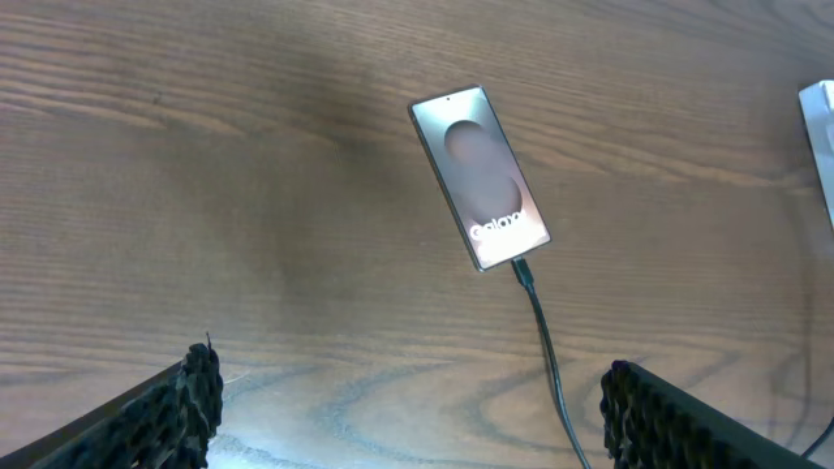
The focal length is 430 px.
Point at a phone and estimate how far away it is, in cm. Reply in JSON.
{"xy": [502, 227], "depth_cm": 37.6}
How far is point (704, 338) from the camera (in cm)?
41.2
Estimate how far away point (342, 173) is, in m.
0.35
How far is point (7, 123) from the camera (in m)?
0.30
